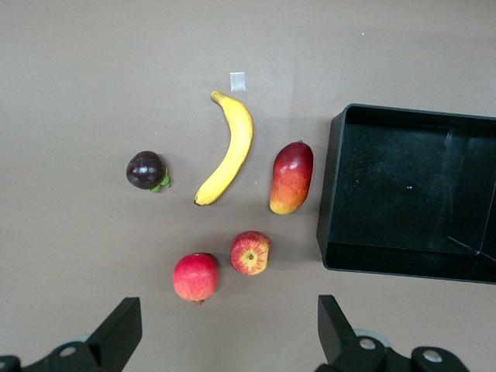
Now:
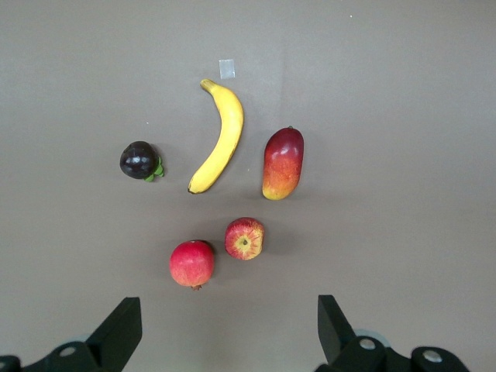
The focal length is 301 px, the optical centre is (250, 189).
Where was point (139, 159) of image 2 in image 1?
[147, 169]
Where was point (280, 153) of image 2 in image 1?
[289, 167]
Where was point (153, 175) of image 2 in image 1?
[160, 186]
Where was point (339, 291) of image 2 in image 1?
[344, 309]
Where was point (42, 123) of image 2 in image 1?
[49, 130]
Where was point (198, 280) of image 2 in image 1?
[202, 294]
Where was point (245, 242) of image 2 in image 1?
[251, 257]
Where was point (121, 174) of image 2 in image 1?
[127, 184]
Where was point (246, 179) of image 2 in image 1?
[254, 192]
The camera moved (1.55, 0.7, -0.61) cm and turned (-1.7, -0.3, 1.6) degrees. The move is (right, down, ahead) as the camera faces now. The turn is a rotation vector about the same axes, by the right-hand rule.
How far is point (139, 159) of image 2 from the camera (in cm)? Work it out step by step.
In image 1: (147, 169)
Lens distortion: small
Without the rotation = (147, 169) rotated by (1.7, 0.3, -1.6) degrees = (148, 163)
Shift in x = 148 - 139 = 9 px, too small to triangulate
Estimated depth ≈ 47.4 cm
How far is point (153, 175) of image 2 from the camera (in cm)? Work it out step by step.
In image 1: (160, 186)
Lens distortion: small
Without the rotation = (160, 186) rotated by (1.7, 0.3, -1.6) degrees = (161, 180)
Shift in x = 161 - 153 = 8 px, too small to triangulate
Estimated depth ≈ 51.3 cm
